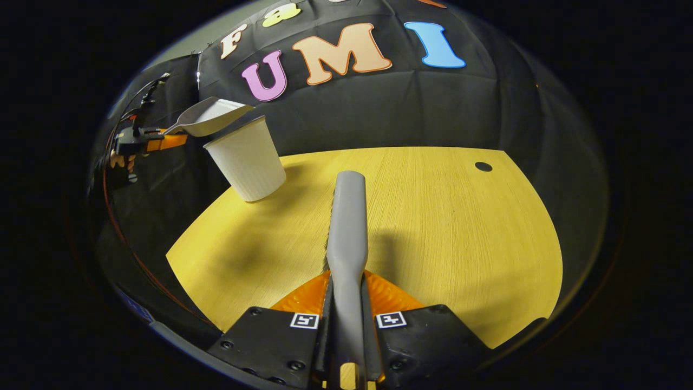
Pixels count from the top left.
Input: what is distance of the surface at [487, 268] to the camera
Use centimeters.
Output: about 16.2 cm
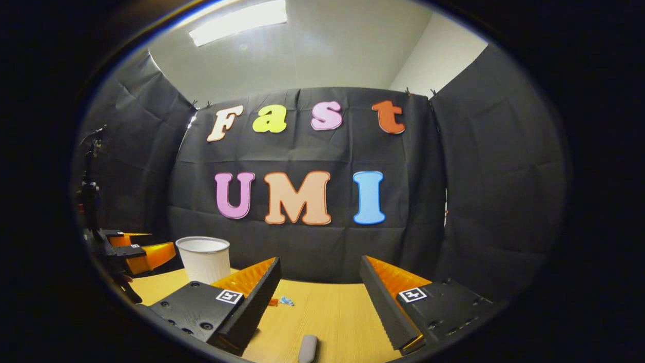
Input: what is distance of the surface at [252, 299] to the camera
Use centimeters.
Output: about 7.2 cm
